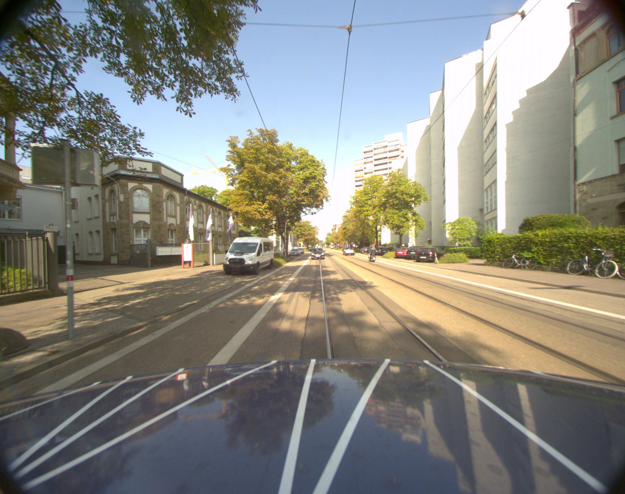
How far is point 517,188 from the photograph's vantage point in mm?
20522

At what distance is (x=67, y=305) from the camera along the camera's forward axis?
671 centimetres

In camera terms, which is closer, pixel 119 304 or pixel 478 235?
pixel 119 304

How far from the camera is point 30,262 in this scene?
8176 millimetres

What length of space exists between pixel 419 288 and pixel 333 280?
12.0 feet

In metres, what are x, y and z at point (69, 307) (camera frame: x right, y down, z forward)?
(-7.22, 1.72, 6.48)

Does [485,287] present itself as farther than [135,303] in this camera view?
Yes

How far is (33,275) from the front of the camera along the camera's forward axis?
7985 mm

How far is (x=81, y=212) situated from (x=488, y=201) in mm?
46958

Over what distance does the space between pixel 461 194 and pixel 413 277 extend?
24318 mm

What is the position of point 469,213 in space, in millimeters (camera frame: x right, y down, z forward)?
(19998, -4621, 28176)

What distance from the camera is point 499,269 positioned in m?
13.0

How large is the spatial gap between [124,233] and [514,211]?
35.4 m

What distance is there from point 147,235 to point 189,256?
7.98 metres

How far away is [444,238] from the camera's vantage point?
112 feet

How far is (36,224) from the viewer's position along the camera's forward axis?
982 inches

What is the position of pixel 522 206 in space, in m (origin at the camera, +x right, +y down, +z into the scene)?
(19.35, -3.95, 20.37)

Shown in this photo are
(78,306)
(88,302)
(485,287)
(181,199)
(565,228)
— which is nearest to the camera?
(78,306)

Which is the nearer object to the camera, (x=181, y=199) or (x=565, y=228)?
(x=565, y=228)

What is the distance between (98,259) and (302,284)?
24251 millimetres

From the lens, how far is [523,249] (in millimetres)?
12131

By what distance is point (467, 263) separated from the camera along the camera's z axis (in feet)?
61.6

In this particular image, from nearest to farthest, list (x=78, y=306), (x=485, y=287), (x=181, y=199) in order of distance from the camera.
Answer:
(x=78, y=306) → (x=485, y=287) → (x=181, y=199)
